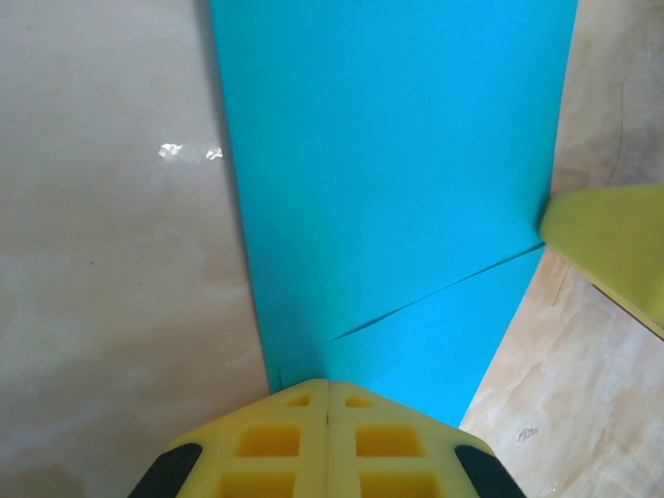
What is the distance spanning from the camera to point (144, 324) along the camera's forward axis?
0.070 metres

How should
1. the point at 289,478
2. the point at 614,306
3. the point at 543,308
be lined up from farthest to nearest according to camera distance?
the point at 614,306 > the point at 543,308 > the point at 289,478

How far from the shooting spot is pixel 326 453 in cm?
6.1

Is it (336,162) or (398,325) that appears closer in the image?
(336,162)

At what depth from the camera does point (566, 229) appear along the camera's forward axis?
0.349ft

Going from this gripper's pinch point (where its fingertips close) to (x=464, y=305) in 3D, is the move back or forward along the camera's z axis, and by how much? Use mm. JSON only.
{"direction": "forward", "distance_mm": 21}

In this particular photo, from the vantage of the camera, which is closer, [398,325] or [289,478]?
[289,478]

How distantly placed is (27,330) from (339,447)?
5.1 centimetres

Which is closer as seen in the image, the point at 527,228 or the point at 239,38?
the point at 239,38

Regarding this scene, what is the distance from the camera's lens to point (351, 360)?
0.097m

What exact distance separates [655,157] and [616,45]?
5.6 centimetres

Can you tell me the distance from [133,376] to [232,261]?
0.026 m

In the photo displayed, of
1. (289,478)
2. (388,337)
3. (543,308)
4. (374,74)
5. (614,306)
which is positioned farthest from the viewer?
(614,306)

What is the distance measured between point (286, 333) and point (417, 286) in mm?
37

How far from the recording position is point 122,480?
0.247 ft

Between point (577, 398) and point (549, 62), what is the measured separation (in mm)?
138

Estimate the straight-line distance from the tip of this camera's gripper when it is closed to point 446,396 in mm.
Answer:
45

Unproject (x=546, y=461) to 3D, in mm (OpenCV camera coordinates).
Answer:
(93, 88, 170)

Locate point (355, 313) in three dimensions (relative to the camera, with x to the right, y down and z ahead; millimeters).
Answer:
(7, 14, 94)

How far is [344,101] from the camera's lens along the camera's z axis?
0.261ft

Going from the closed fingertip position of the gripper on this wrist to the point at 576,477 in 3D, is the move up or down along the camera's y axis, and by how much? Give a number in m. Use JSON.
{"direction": "down", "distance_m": 0.073}

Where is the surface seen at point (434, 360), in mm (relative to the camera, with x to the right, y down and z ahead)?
(30, 30, 114)

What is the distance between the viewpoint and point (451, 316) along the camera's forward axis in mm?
113

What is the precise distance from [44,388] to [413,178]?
3.19 inches

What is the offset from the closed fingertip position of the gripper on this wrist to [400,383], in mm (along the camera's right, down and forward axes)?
(19, 1, 15)

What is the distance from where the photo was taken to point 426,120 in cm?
9.1

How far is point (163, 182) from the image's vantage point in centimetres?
6.6
